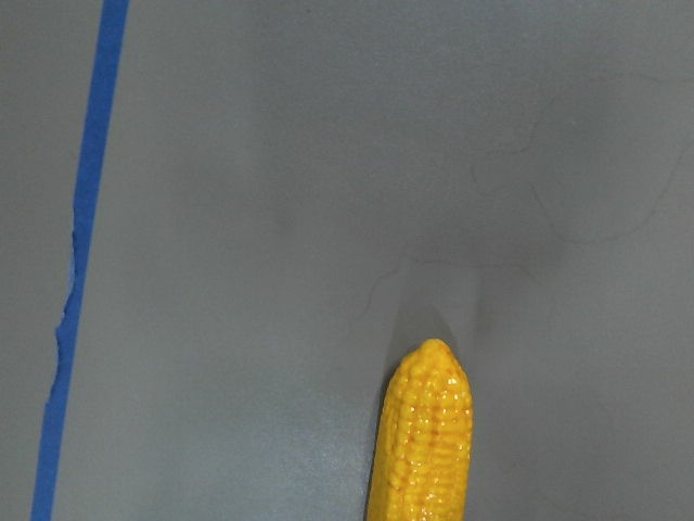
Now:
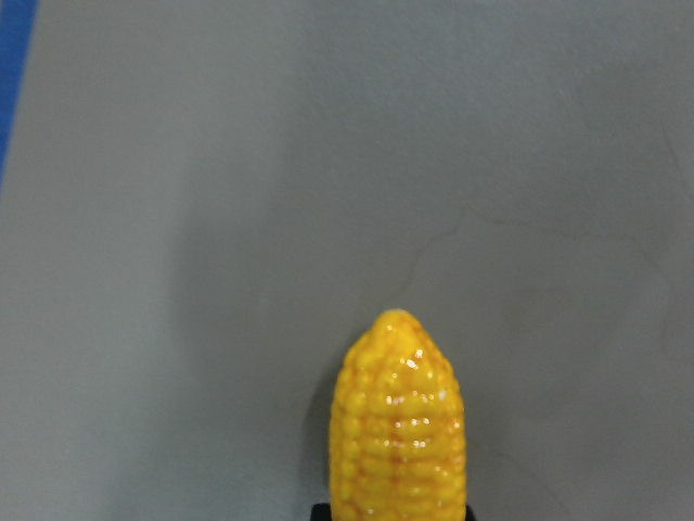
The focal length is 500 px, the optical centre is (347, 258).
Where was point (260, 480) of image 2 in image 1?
[269, 445]
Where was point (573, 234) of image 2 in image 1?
[468, 258]
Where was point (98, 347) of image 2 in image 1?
[147, 363]
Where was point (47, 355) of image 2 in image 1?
[112, 371]
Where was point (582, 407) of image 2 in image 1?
[489, 376]
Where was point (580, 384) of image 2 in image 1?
[485, 361]
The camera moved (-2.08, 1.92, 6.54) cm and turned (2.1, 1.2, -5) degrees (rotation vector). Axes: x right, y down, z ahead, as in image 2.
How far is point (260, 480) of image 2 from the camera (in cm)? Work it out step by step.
In image 1: (269, 445)
Lens distortion: small
Without the rotation = (269, 445) rotated by (-2.1, -1.2, 5) degrees = (240, 459)
Shift in y = 459 - 480 = -21 px
Pixels from centre = 459 - 258 = 201 px
Depth = (focal length × move down - pixels from centre × move ahead) / shift = (500 × 1.92 - 201 × 6.54) / (-21) = (960 - 1314.54) / (-21) = -354.54 / (-21) = 16.9 cm
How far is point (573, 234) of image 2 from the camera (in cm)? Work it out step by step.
In image 1: (468, 258)
Lens distortion: small
Without the rotation = (468, 258) rotated by (-2.1, -1.2, 5) degrees = (456, 286)
Shift in x = 456 - 573 = -117 px
Pixels from centre = 456 - 347 = 109 px
Depth = (focal length × move right - pixels from centre × move ahead) / shift = (500 × (-2.08) - 109 × 6.54) / (-117) = (-1040 - 712.86) / (-117) = -1752.86 / (-117) = 15.0 cm
